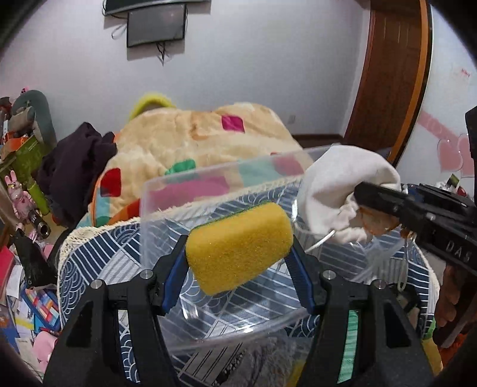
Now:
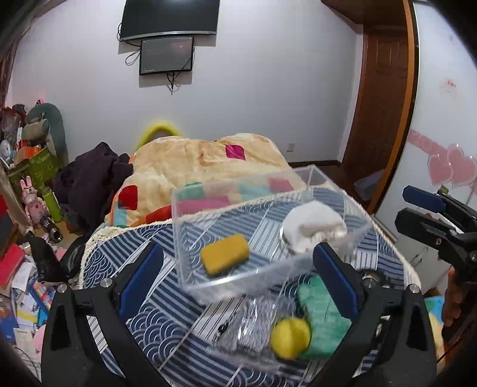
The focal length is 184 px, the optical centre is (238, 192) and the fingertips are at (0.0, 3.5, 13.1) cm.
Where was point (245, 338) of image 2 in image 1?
out of view
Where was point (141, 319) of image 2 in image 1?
[123, 354]
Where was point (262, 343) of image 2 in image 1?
out of view
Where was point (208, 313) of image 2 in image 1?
[202, 354]
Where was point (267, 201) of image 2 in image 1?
[276, 187]
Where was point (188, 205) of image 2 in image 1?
[174, 194]
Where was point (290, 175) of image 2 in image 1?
[301, 156]
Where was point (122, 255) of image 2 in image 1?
[94, 269]
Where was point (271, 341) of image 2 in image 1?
out of view
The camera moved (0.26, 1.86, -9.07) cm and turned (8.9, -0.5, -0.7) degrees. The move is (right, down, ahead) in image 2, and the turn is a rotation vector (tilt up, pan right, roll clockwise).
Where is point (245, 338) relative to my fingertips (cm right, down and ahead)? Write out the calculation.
Same point in image 1: out of view, so can't triangulate
Estimated depth ≈ 13.4 cm
Right of the camera ≈ 0.7 cm
Down from the camera ≈ 13.9 cm
From the fingertips = (right, down, depth) − fingertips = (0.7, 13.9, 13.4) − (0.0, 3.5, 13.1) = (0.7, 10.4, 0.3) cm
Is that point where the fingertips would close? no
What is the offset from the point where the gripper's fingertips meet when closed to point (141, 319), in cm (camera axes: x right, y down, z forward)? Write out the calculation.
Same point in image 1: (123, 354)
Lens distortion: too large to triangulate
Estimated depth ≈ 16.8 cm
Right of the camera ≈ -12.4 cm
Down from the camera ≈ 16.3 cm
From the fingertips = (right, down, depth) − fingertips = (-12.4, 16.3, 16.8) − (0.0, 3.5, 13.1) = (-12.4, 12.8, 3.7) cm
Is that point where the fingertips would close? no
